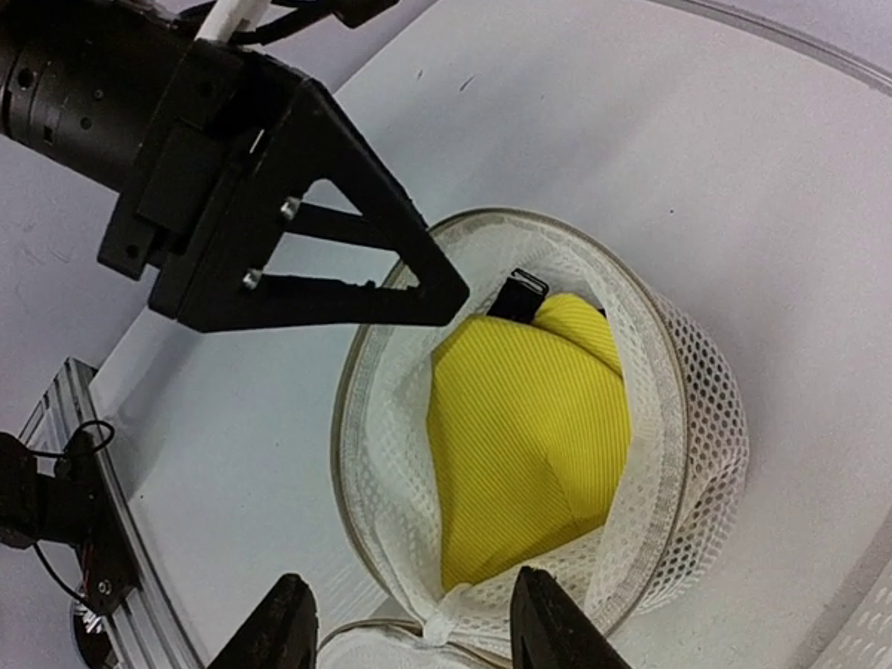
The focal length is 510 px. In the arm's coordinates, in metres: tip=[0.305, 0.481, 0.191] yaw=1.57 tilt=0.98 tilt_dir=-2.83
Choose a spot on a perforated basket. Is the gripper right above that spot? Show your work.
Perforated basket: pixel (668, 525)
Spot straight below the gripper: (562, 575)
Offset right in the picture ≈ 0.054 m
Offset up in the picture ≈ 0.013 m
Picture right, in the arm's axes = (cos(yaw), sin(yaw)) = (cos(1.57), sin(1.57)) = (0.001, 1.000)
Picture up, in the arm's axes = (-sin(yaw), cos(yaw)) = (-1.000, 0.001)
Move = offset right * picture right + offset up * picture up = 0.054 * (0.001, 1.000) + 0.013 * (-1.000, 0.001) = (-0.013, 0.054) m
Goal = tip + move = (0.305, 0.481) + (-0.013, 0.054) = (0.292, 0.535) m
Distance to move = sqrt((-0.013)^2 + 0.054^2) = 0.056 m
Lined up (within 0.02 m)? 0.056 >= 0.02, so no
